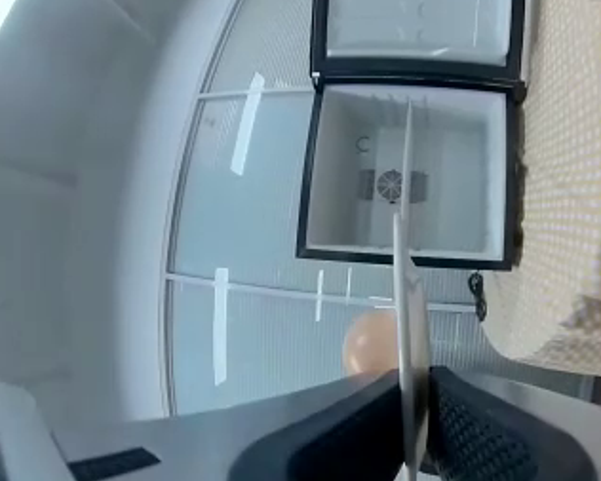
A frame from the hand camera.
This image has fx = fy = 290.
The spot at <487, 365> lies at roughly 106.5 centimeters from the camera.
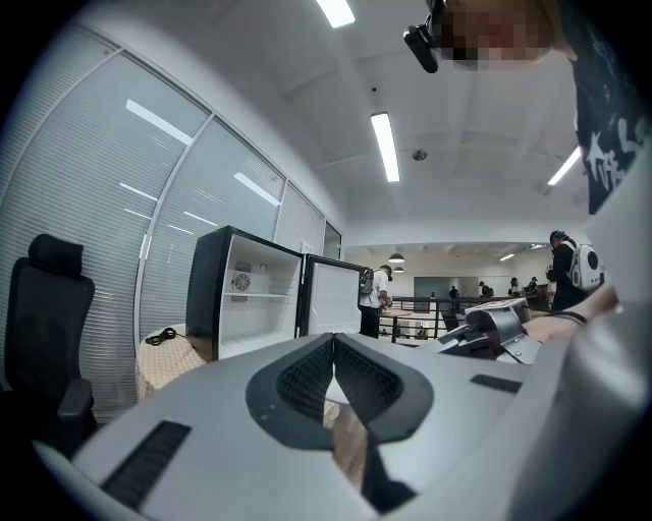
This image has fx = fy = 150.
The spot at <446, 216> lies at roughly 275.2 centimeters from the camera.
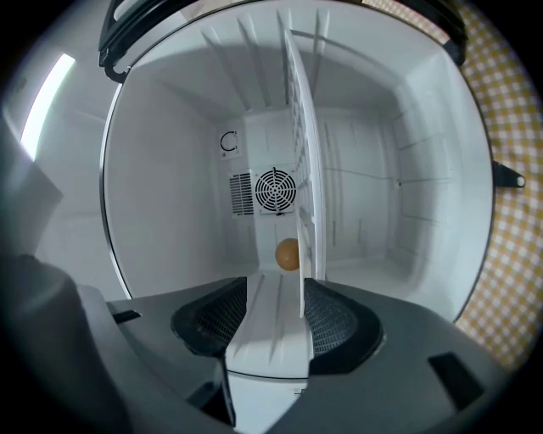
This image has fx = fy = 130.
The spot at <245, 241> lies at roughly 28.0 centimeters from the camera.
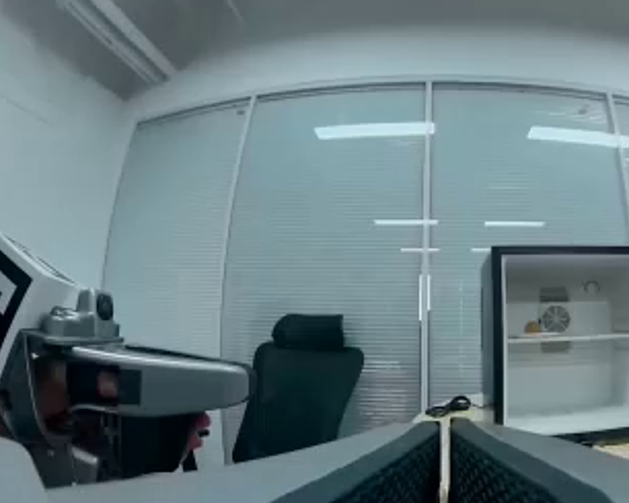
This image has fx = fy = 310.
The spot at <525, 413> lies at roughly 60.2 centimeters from the camera.
